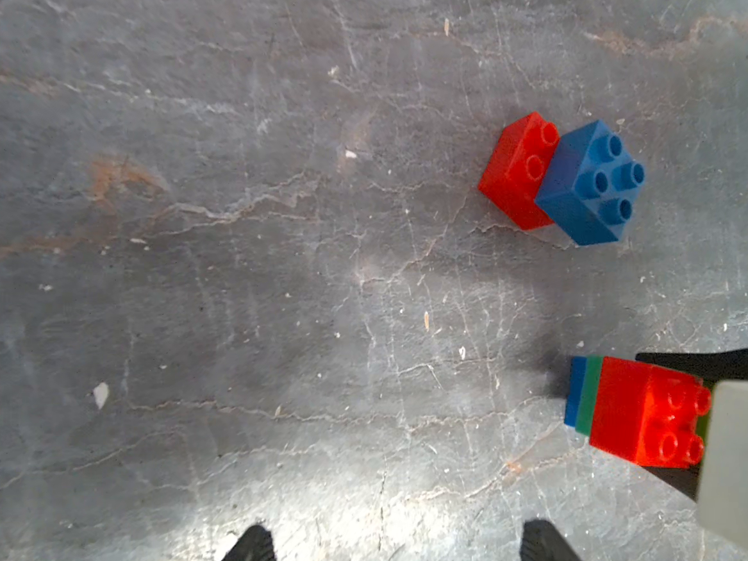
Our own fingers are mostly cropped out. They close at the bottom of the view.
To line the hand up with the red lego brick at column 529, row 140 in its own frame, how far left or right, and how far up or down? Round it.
5 cm right, 7 cm up.
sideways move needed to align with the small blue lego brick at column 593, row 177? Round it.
7 cm right.
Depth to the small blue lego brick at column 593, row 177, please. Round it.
16 cm.
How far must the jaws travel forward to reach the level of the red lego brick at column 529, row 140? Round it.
12 cm.
